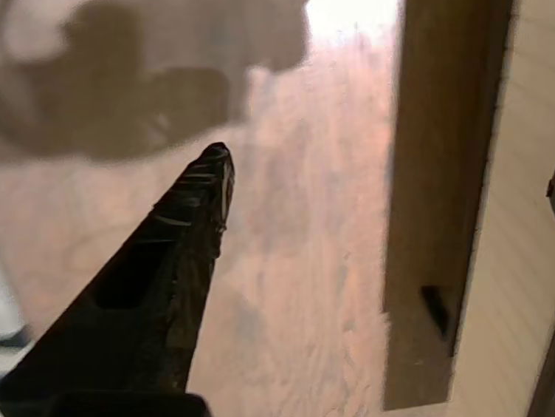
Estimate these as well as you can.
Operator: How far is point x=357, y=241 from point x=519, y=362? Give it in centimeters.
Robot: 22.9
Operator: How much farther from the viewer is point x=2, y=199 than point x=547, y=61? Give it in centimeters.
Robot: 21.2
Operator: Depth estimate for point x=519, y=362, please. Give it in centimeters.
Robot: 32.7
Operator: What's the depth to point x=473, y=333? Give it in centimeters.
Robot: 40.9
